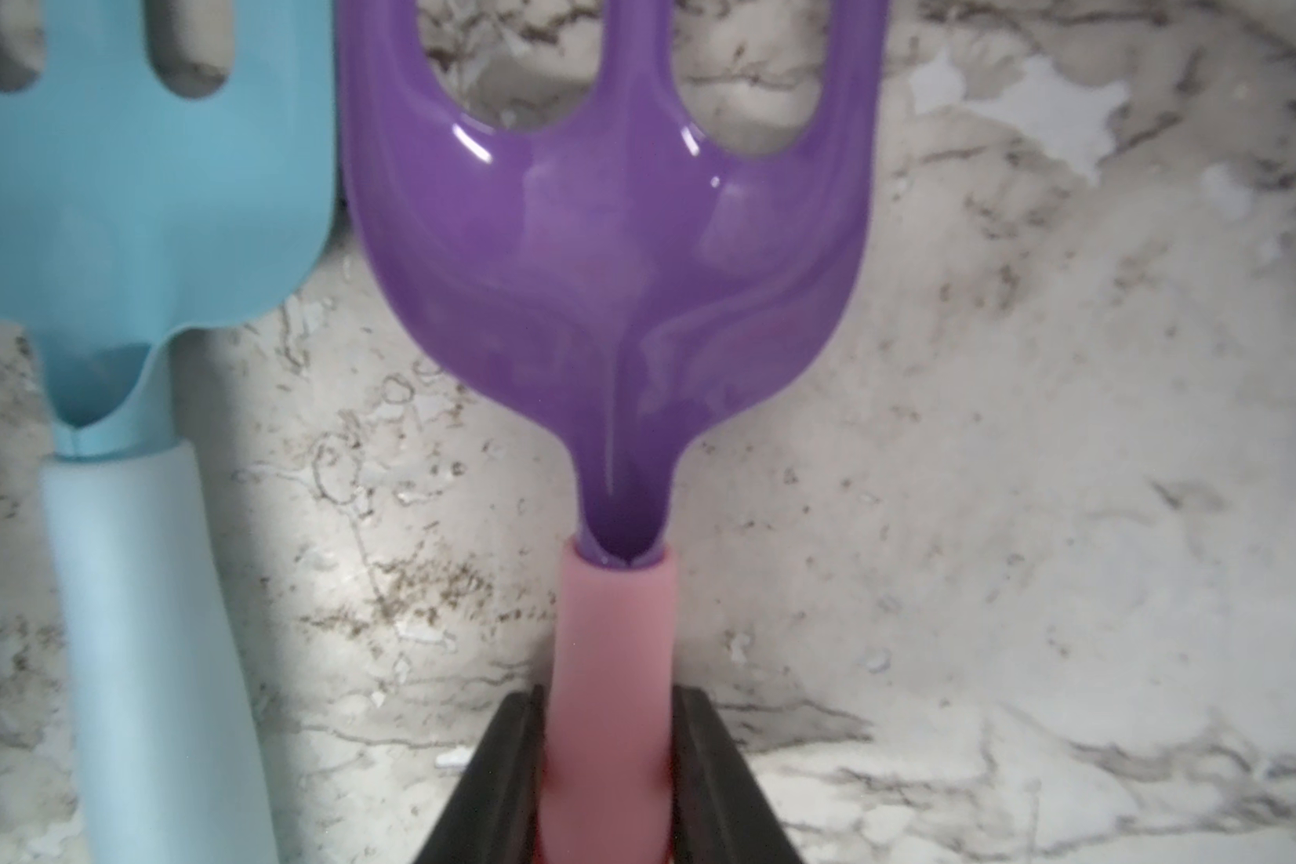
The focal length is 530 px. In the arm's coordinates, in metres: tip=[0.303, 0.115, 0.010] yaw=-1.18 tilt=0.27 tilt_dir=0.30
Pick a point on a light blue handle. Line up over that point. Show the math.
Light blue handle: at (165, 735)
Where the gripper would land: (593, 726)
Offset right in the picture ≈ -0.066 m
Offset up in the picture ≈ 0.009 m
Picture right, in the arm's axes = (cos(yaw), sin(yaw)) = (cos(-1.18), sin(-1.18)) = (0.381, -0.925)
Picture up, in the arm's axes = (-sin(yaw), cos(yaw)) = (0.925, 0.381)
Move = offset right × picture right + offset up × picture up = -0.066 × (0.381, -0.925) + 0.009 × (0.925, 0.381) = (-0.017, 0.064) m
Target = tip + move = (0.303, 0.115) + (-0.017, 0.064) = (0.286, 0.179) m
Length of the move = √((-0.017)² + 0.064²) = 0.066 m
Already lined up (within 0.02 m)? 0.066 ≥ 0.02, so no
